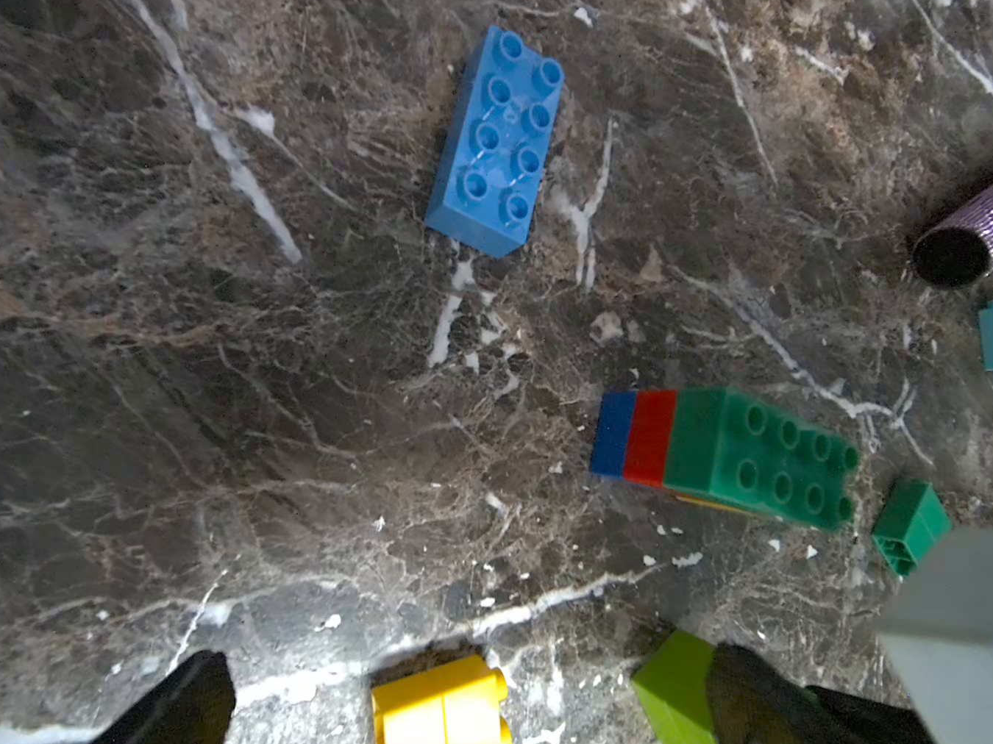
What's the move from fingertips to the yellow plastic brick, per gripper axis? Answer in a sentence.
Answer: From the current fingertip position, the yellow plastic brick is reached by moving 7 millimetres left, 72 millimetres down and 29 millimetres forward.
